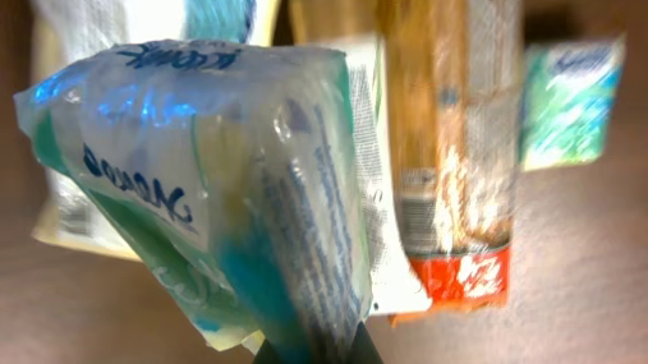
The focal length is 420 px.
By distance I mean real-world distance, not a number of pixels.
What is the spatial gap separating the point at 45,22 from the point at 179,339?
0.788 feet

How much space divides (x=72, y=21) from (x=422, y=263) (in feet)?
0.823

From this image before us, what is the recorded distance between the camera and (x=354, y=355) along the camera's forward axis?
0.074 meters

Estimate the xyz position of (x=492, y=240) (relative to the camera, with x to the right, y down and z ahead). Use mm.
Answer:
(109, 38, 268)

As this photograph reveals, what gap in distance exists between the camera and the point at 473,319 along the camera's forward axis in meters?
0.339

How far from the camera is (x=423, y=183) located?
24.7cm

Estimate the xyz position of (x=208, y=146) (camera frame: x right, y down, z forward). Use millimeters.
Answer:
(-15, -5, 56)

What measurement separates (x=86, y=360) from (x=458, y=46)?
356mm

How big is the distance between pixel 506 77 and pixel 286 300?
21.7cm

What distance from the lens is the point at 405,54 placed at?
22.5 centimetres

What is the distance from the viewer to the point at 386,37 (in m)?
0.227

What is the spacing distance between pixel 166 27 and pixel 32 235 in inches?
7.26

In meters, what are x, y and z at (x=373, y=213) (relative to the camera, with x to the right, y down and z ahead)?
(0.029, 0.019, 0.243)

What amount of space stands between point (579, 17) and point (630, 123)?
0.284 ft

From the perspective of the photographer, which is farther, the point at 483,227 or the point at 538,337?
the point at 538,337

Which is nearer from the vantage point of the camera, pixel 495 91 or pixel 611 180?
pixel 495 91

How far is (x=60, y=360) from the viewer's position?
325mm

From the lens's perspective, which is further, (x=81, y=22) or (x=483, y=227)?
(x=483, y=227)

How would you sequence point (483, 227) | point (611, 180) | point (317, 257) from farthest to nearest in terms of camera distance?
point (611, 180) → point (483, 227) → point (317, 257)

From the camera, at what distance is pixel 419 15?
0.218m

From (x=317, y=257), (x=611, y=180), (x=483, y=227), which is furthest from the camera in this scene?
(x=611, y=180)

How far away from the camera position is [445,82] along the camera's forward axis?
0.744ft

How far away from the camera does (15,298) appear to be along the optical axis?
0.303 m
